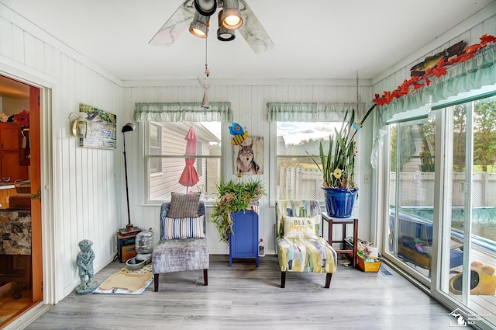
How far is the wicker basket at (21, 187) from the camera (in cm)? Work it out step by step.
Endpoints: (14, 187), (30, 187)
Actual size ≈ 18.3 cm
Apparent size = 30 - 14 = 16 px
Focal length ≈ 220 px
Distance from the camera = focal length * actual size / apparent size = 220 * 18.3 / 16 = 251.6 cm
